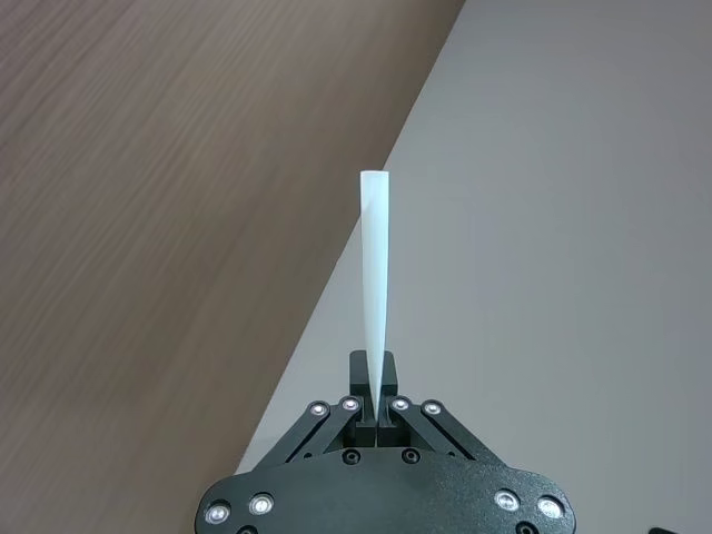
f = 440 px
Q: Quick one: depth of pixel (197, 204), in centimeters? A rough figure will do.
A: 35 cm
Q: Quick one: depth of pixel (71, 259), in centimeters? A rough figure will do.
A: 27 cm
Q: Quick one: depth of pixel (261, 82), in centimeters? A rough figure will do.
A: 38 cm
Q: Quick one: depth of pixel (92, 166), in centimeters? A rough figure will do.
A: 26 cm
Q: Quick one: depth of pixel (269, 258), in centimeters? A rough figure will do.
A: 46 cm
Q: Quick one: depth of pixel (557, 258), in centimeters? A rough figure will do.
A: 52 cm
